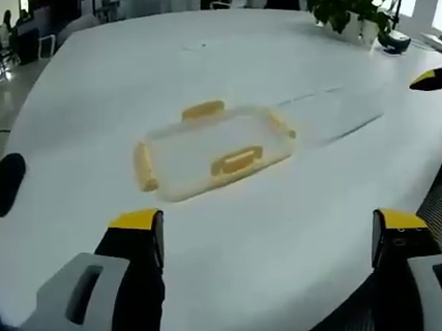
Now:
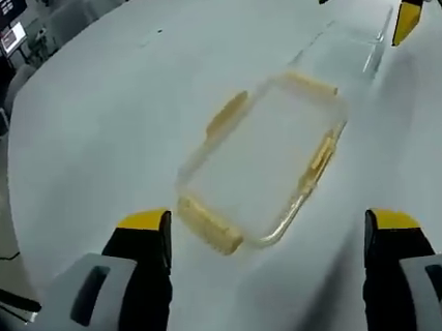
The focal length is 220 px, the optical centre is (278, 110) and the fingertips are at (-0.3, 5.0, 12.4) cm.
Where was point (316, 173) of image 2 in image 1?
[230, 171]
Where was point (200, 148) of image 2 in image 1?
[172, 125]
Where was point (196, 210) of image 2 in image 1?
[144, 155]
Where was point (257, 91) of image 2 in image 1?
[234, 109]
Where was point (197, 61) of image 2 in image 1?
[214, 76]
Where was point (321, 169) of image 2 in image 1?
[239, 173]
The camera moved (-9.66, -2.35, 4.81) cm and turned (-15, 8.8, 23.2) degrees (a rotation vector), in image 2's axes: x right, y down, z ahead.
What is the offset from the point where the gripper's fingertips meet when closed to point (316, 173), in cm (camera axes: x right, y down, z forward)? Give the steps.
Same point in image 1: (230, 171)
Lens distortion: small
Without the rotation = (230, 171) rotated by (15, -8.8, -23.2) degrees = (214, 135)
Parallax in x = 214 - 316 = -102 px
Pixels from centre = 214 - 278 = -64 px
Depth = (focal length · move right - pixels from centre · move ahead) / parallax = (220 · (-9.66) - (-64) · 4.81) / (-102) = (-2125.2 - (-307.84)) / (-102) = -1817.36 / (-102) = 17.8 cm
Right of the camera ≈ 3.2 cm
Down from the camera ≈ 5.3 cm
From the fingertips = (right, down, depth) - fingertips = (3.2, 5.3, 17.8) - (-0.3, 5.0, 12.4) = (3.5, 0.3, 5.4) cm
Between the fingers? no
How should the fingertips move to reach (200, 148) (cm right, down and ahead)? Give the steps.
Same point in image 1: (172, 125)
Lens distortion: too large to triangulate
Estimated depth ≈ 21.5 cm
Right of the camera ≈ -8.1 cm
Down from the camera ≈ 3.9 cm
From the fingertips = (right, down, depth) - fingertips = (-8.1, 3.9, 21.5) - (-0.3, 5.0, 12.4) = (-7.8, -1.1, 9.1) cm
Between the fingers? no
